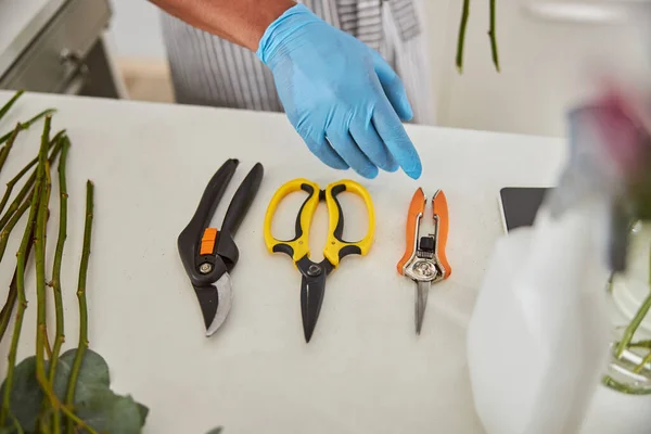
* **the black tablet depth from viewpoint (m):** 1.079
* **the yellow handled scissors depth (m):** 1.032
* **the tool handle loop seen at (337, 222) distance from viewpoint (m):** 1.057
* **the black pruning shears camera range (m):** 1.035
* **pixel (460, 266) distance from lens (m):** 1.026
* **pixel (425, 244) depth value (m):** 1.026
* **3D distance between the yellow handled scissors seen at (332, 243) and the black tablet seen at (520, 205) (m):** 0.225
